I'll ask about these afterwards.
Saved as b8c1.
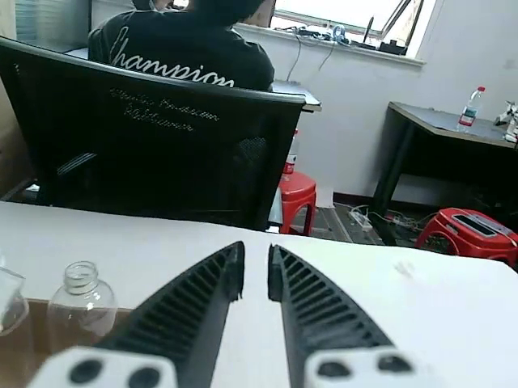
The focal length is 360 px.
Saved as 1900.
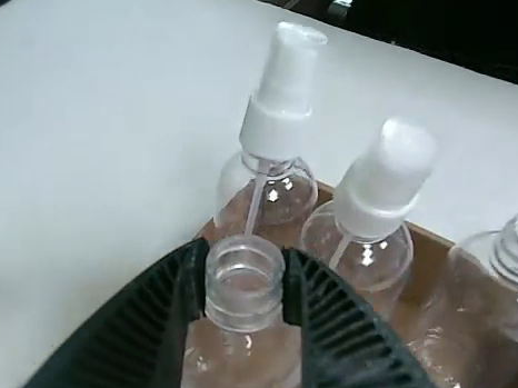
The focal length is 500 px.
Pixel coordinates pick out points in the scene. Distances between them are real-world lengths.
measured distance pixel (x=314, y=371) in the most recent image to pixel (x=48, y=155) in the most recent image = 0.3 m
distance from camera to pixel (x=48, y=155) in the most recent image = 0.4 m
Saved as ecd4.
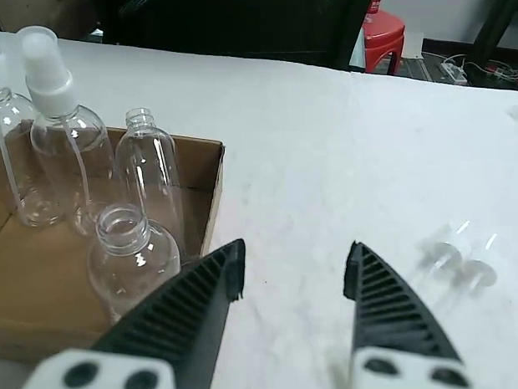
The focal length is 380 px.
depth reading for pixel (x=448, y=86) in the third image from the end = 2.2 m
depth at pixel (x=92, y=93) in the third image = 0.4 m
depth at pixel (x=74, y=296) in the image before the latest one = 0.3 m
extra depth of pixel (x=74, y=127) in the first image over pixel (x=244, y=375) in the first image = 0.3 m
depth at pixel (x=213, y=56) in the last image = 0.5 m
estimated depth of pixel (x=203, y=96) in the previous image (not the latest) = 0.4 m
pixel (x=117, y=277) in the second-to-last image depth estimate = 0.3 m
